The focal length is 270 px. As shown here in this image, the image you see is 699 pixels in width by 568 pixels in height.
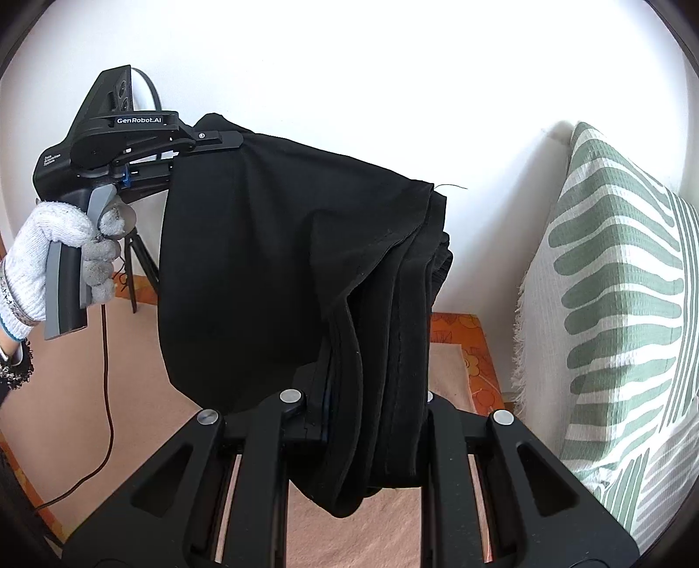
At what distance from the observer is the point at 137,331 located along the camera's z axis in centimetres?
39.9

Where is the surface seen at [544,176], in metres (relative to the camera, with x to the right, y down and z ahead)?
(0.325, -0.166, 0.336)

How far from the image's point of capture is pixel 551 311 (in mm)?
304

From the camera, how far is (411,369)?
83 millimetres

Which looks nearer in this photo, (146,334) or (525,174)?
(525,174)

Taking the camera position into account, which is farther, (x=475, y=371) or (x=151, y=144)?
(x=475, y=371)

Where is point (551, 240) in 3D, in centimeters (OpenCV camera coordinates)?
(29.4, -5.1, 30.7)

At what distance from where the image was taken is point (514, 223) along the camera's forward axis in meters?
0.393

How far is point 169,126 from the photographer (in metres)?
0.128

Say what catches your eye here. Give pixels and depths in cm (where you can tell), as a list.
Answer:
- green striped pillow (612, 306)
- white wall (350, 66): 28.6 cm
- black pants (271, 262)

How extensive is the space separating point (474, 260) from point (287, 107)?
15.72 inches

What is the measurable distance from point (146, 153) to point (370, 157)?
0.303 metres

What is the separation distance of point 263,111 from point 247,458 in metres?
0.417

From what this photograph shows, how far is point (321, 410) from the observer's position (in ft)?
0.244

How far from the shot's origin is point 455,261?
0.448 meters

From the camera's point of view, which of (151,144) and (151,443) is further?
(151,443)

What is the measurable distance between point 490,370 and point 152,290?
721 millimetres

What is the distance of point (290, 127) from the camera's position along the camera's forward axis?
344mm
